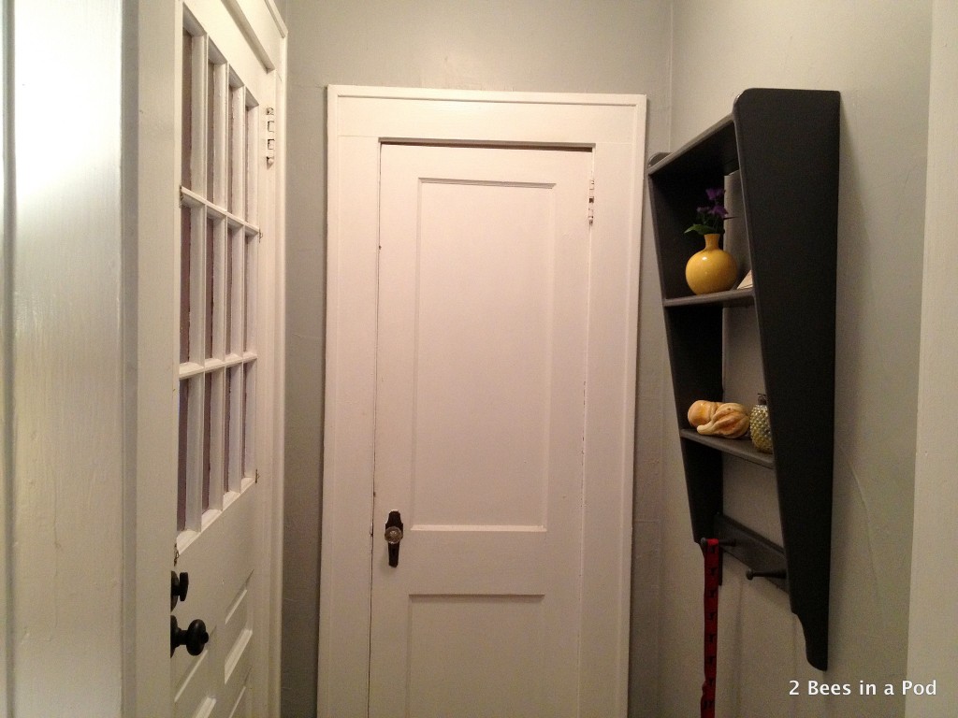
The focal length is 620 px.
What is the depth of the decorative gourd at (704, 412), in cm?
125.0
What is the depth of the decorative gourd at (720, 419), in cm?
118.9
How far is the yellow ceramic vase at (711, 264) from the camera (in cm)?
121.6
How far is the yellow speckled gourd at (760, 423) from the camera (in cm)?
108.2
